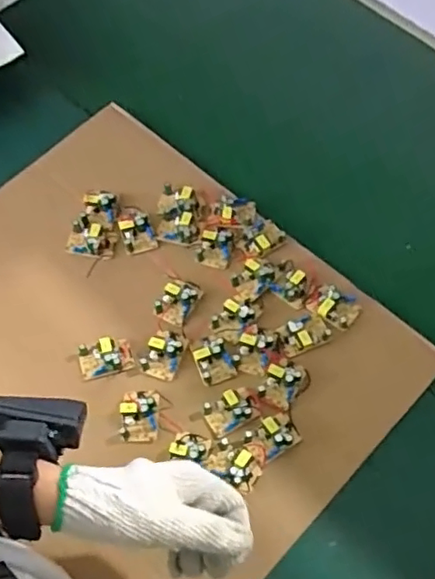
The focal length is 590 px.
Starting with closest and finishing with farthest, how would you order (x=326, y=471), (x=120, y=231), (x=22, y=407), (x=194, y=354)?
(x=22, y=407)
(x=326, y=471)
(x=194, y=354)
(x=120, y=231)

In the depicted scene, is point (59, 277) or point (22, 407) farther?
point (59, 277)

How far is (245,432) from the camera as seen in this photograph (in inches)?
21.43

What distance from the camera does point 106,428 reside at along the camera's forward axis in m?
0.57

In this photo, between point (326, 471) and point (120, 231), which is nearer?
point (326, 471)

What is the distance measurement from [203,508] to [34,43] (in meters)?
0.76

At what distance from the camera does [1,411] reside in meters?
0.39

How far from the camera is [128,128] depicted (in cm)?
74.2

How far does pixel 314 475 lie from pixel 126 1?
2.585ft

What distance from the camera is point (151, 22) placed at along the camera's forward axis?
98.2cm

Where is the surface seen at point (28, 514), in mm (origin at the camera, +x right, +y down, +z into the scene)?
(-124, 148, 376)

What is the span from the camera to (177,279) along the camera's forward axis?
0.64 metres

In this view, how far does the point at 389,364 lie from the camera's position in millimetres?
586

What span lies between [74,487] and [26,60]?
57.1cm

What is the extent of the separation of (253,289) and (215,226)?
3.64 inches

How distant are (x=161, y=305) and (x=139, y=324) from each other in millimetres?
31

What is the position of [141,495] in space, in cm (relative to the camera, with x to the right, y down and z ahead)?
(-4.9, 13.6, 37.2)

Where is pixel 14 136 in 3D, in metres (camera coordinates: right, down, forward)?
(-0.249, -0.181, 0.797)

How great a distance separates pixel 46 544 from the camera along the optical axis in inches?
19.89

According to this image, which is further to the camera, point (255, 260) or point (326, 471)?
point (255, 260)

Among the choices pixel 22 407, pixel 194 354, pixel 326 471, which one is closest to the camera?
pixel 22 407

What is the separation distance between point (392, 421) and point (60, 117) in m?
0.56

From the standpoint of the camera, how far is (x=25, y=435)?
0.38 metres
